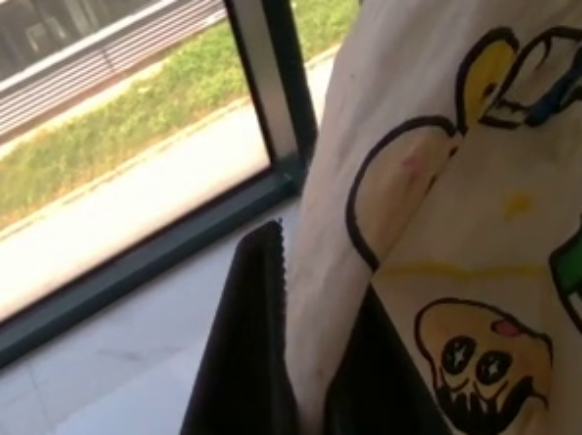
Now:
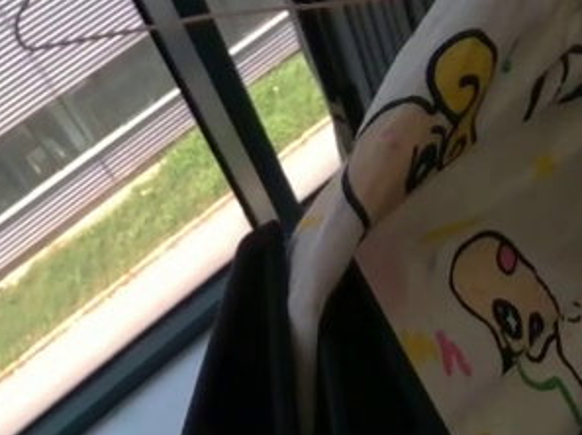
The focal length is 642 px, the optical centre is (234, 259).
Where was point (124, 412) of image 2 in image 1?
[112, 308]
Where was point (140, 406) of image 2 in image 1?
[128, 305]
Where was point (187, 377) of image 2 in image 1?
[177, 284]
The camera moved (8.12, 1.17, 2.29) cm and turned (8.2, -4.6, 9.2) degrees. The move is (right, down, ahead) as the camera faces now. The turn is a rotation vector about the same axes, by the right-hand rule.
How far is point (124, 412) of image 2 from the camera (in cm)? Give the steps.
Same point in image 1: (112, 308)
Lens distortion: small
Corrected for the turn = (112, 308) rotated by (-8.2, 4.6, -9.2) degrees = (179, 416)
Parallax in x = 179 - 124 = 55 px
Pixels from centre = 179 - 234 = -55 px
Depth = (focal length * move right - pixels from centre * move ahead) / parallax = (642 * 8.12 - (-55) * 2.29) / 55 = (5213.04 - (-125.95)) / 55 = 5338.99 / 55 = 97.1 cm
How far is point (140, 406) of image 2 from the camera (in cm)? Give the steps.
Same point in image 1: (128, 305)
Lens distortion: small
Corrected for the turn = (128, 305) rotated by (-8.2, 4.6, -9.2) degrees = (195, 410)
Parallax in x = 195 - 140 = 55 px
Pixels from centre = 195 - 234 = -39 px
Depth = (focal length * move right - pixels from centre * move ahead) / parallax = (642 * 8.12 - (-39) * 2.29) / 55 = (5213.04 - (-89.31)) / 55 = 5302.35 / 55 = 96.4 cm
